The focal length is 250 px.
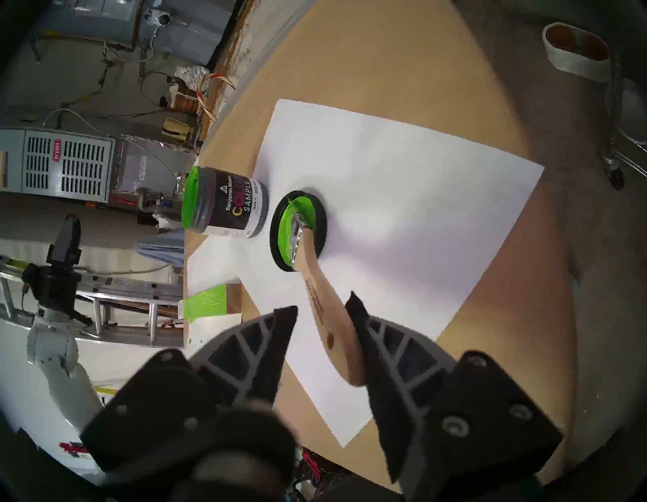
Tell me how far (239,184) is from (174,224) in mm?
1503

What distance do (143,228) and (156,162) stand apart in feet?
1.71

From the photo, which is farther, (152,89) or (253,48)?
(152,89)

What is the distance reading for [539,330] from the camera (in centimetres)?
9.0

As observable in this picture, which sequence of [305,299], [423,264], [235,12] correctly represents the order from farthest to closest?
[235,12] > [305,299] > [423,264]

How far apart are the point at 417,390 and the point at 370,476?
144 millimetres

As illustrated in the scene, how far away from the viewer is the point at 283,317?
0.11 metres

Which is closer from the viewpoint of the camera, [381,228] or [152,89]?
[381,228]

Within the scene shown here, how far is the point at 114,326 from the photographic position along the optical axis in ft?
4.31

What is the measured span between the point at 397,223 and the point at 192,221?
0.19 meters

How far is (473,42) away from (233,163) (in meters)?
0.34

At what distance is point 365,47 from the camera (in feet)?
0.60

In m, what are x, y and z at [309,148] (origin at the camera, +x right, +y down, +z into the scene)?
(-0.010, -0.089, 0.225)

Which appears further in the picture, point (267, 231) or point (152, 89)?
point (152, 89)

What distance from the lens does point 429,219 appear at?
0.444 feet

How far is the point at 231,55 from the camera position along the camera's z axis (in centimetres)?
116.9

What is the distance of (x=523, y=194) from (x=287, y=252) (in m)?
0.17

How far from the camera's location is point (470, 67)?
120 mm

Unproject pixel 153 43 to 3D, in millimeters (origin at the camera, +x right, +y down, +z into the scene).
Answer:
(-945, -1134, 1107)

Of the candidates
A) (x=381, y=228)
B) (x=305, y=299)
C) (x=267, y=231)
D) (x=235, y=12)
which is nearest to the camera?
(x=381, y=228)

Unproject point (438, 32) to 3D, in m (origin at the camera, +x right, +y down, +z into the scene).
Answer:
(0.077, -0.138, 0.135)

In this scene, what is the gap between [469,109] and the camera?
0.398ft

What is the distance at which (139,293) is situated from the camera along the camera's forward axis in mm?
1169
